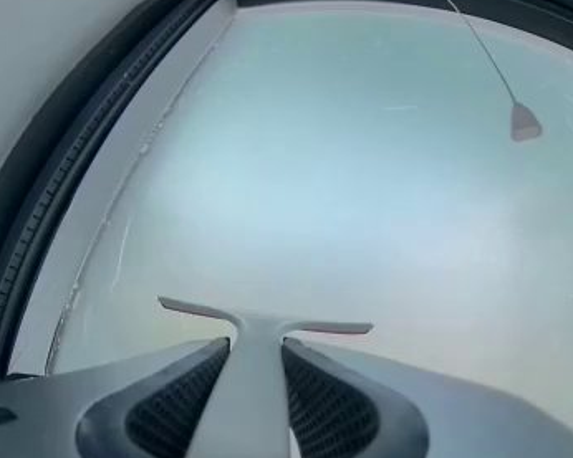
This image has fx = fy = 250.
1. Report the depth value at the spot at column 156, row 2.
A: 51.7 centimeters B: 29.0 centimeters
B: 29.0 centimeters
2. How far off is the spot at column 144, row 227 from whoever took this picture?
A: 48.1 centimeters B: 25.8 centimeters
B: 25.8 centimeters
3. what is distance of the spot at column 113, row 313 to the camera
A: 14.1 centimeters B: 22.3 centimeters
B: 22.3 centimeters
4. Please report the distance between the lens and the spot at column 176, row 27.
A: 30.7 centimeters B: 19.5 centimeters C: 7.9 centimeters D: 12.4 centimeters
A: 30.7 centimeters
